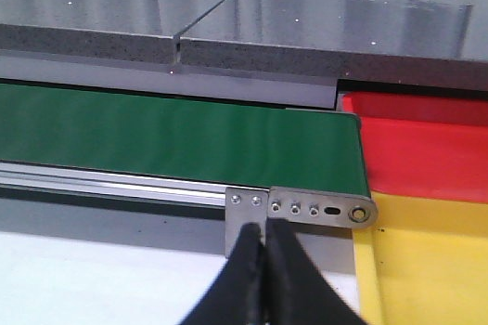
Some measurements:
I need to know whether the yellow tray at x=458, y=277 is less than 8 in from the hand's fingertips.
No.
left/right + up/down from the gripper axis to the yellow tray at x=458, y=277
5.9 in to the right and 6.3 in down.
